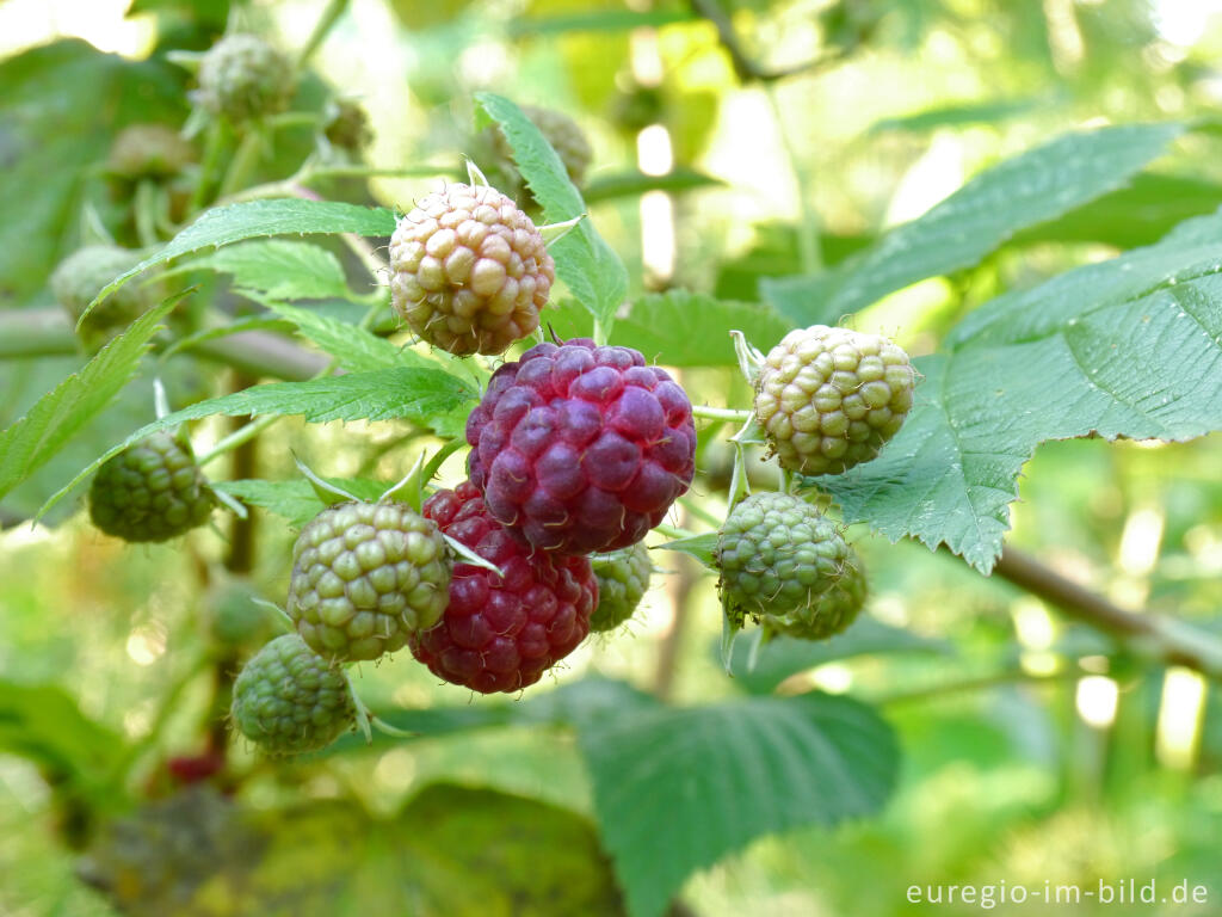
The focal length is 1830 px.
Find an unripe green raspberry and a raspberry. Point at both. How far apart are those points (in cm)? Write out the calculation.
Unripe green raspberry: at (469, 270), depth ≈ 14.2 cm
Raspberry: at (581, 447), depth ≈ 14.3 cm
Difference across the image ≈ 1.6 cm
Depth difference = 14.3 − 14.2 = 0.1 cm
Distance = √(difference across the image² + depth difference²) = √(1.6² + 0.1²) = 1.6 cm
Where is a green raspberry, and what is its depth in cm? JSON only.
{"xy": [832, 398], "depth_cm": 14.6}
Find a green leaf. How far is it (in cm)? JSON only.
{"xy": [321, 404], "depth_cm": 14.7}
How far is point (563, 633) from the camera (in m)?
0.15
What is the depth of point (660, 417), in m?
0.14
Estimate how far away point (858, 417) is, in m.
0.15
